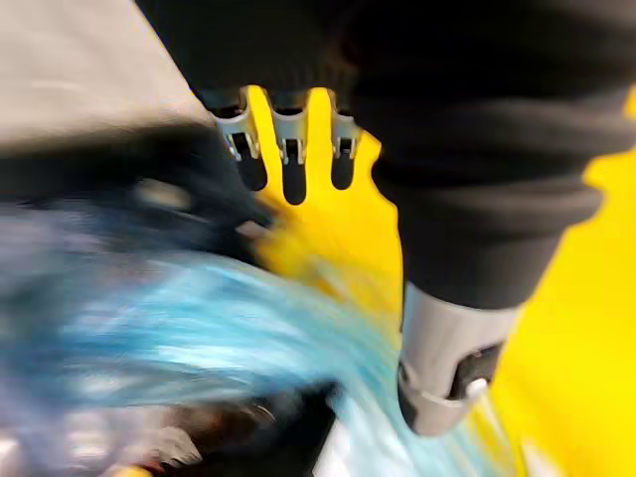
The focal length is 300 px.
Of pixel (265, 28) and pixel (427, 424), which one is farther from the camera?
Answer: Pixel (427, 424)
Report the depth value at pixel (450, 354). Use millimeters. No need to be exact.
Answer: About 88mm
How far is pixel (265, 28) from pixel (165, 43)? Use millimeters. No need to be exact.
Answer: About 28mm
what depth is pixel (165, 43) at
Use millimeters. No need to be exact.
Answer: About 73mm
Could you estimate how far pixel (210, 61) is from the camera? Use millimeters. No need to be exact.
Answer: About 75mm
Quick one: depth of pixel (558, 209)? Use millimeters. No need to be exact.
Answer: About 60mm
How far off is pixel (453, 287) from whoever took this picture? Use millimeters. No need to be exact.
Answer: About 75mm
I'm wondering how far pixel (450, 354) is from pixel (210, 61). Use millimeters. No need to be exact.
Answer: About 102mm
